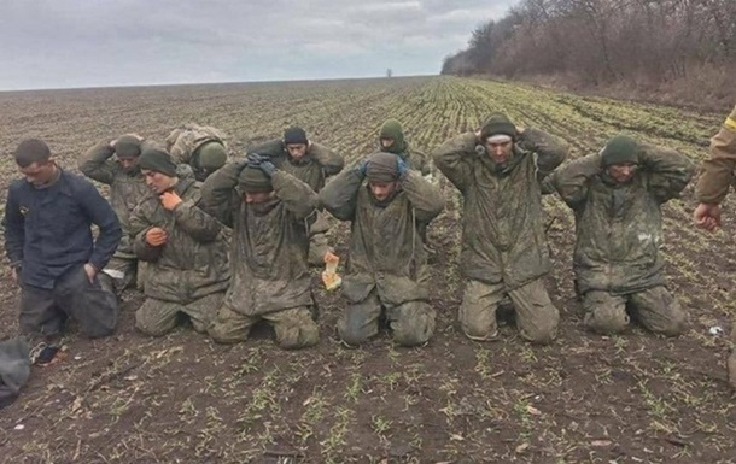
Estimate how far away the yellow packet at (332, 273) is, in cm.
614.8
